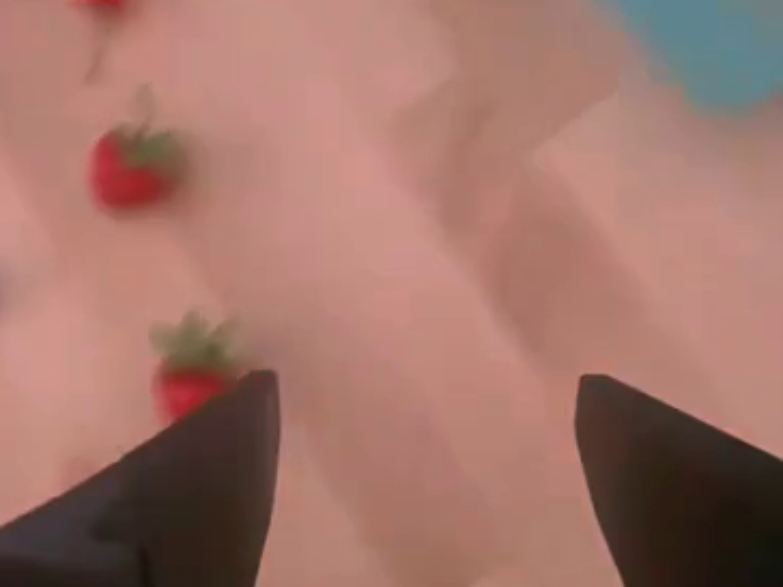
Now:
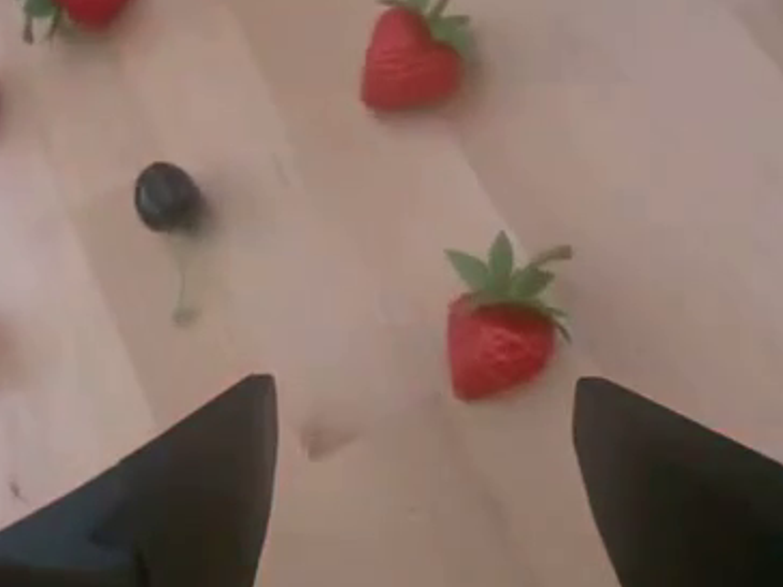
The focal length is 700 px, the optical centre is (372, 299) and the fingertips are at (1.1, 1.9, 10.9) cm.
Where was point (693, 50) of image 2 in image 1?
[341, 160]
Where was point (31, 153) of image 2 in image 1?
out of view
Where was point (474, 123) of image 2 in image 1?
[188, 217]
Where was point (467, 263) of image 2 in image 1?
[167, 332]
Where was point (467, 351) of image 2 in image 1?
[171, 399]
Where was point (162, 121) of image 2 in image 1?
out of view
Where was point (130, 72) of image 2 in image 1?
out of view
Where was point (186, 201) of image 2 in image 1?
out of view
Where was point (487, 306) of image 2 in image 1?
[183, 367]
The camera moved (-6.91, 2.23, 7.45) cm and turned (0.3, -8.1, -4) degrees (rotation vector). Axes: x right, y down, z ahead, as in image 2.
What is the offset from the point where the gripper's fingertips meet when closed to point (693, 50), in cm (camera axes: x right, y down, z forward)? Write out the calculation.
In image 1: (341, 160)
Lens distortion: small
Without the rotation = (341, 160) rotated by (-0.3, 8.1, 4) degrees = (450, 165)
Parallax in x = 450 - 693 = -243 px
Pixels from centre = 450 - 372 = 78 px
Depth = (focal length * move right - pixels from centre * move ahead) / parallax = (700 * (-6.91) - 78 * 7.45) / (-243) = (-4837 - 581.1) / (-243) = -5418.1 / (-243) = 22.3 cm
Right of the camera = (x - centre x) * depth / focal length = (693 - 372) * 22.3 / 700 = 10.2 cm
Down from the camera = (y - centre y) * depth / focal length = (50 - 299) * 22.3 / 700 = -7.9 cm
From the fingertips = (right, down, depth) - fingertips = (10.2, -7.9, 22.3) - (1.1, 1.9, 10.9) = (9.1, -9.8, 11.4) cm
Between the fingers? no
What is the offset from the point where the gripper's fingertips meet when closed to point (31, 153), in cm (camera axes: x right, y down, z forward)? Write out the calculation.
In image 1: out of view, so can't triangulate
Estimated depth: about 28.7 cm
Right of the camera = (x - centre x) * depth / focal length = (31 - 372) * 28.7 / 700 = -14.0 cm
Down from the camera = (y - centre y) * depth / focal length = (153 - 299) * 28.7 / 700 = -6.0 cm
From the fingertips = (right, down, depth) - fingertips = (-14.0, -6.0, 28.7) - (1.1, 1.9, 10.9) = (-15.1, -7.9, 17.8) cm
Between the fingers? no
